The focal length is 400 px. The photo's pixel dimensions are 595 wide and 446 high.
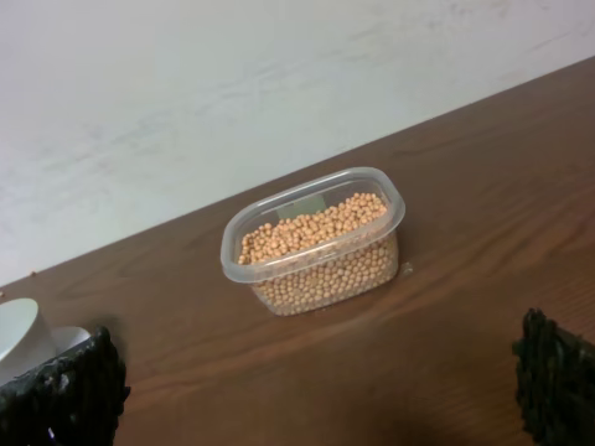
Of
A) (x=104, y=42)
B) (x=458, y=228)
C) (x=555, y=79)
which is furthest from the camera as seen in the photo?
(x=555, y=79)

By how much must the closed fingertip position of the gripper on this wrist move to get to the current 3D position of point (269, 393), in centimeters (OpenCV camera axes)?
(-2.3, 9.3, 20.6)

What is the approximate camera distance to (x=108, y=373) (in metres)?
0.09

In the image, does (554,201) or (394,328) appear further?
(554,201)

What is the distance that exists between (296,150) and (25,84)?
36.6 cm

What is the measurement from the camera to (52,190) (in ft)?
1.94

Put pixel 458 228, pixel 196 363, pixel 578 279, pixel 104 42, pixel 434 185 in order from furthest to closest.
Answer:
1. pixel 104 42
2. pixel 434 185
3. pixel 458 228
4. pixel 196 363
5. pixel 578 279

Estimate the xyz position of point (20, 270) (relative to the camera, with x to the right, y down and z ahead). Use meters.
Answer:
(-0.437, 0.075, 0.645)

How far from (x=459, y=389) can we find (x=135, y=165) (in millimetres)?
514

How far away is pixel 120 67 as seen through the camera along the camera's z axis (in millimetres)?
526

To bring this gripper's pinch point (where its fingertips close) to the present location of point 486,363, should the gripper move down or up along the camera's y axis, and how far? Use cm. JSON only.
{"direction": "down", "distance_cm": 5.7}

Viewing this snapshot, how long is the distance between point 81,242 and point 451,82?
62.1 cm

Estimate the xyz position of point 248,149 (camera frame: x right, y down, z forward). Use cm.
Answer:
(-7.2, -11.0, 60.1)

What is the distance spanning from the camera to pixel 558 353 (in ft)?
0.24

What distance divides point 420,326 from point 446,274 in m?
0.06

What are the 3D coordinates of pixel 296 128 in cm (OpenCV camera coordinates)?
(0.0, -14.0, 59.6)

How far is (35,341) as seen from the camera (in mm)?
338

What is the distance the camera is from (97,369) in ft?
0.29

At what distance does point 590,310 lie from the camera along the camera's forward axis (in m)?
0.26

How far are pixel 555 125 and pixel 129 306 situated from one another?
21.67 inches

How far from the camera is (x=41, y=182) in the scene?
58.3cm

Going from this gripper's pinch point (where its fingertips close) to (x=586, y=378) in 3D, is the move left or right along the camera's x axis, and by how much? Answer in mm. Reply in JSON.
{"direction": "right", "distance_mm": 47}

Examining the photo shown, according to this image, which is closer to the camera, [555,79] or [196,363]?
[196,363]

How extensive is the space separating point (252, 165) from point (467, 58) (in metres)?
0.36

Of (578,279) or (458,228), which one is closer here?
(578,279)

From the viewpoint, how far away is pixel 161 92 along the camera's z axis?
0.55 metres

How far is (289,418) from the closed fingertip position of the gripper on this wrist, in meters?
0.21
